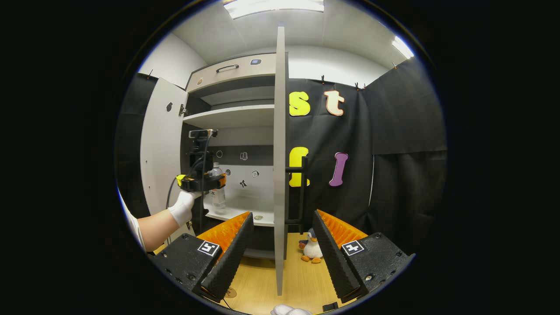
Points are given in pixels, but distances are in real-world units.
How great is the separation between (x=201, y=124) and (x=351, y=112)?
1.059 m

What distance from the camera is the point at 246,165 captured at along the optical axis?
0.732 m

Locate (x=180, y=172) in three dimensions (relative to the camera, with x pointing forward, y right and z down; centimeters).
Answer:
(48.9, -47.3, 2.2)

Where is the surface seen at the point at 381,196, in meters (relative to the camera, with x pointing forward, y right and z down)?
(0.784, 0.804, 0.255)

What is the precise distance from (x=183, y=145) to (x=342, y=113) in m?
1.088

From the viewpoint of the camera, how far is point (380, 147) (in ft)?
2.578

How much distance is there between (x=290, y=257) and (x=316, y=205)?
518 mm

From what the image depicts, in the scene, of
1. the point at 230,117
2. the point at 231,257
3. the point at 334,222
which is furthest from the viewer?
the point at 230,117

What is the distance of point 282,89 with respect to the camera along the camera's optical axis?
0.174 meters

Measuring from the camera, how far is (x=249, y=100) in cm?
65.7

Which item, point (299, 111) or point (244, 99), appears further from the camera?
point (299, 111)

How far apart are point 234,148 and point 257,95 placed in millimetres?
362

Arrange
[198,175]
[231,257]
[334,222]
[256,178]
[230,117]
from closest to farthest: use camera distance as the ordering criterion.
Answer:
[231,257], [334,222], [198,175], [230,117], [256,178]

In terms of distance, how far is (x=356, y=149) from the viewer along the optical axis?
0.898 metres

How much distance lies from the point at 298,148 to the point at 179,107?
795 millimetres

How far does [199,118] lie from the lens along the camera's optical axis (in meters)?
0.452

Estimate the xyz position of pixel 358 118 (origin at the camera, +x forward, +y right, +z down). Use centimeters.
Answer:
(86.3, 63.6, -45.7)

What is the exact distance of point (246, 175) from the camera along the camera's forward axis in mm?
740

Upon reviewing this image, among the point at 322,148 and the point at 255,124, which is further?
the point at 322,148

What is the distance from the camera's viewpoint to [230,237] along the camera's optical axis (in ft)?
0.303

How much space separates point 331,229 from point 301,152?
0.827 metres

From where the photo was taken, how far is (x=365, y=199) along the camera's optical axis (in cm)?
92.9

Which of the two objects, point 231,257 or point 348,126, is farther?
point 348,126
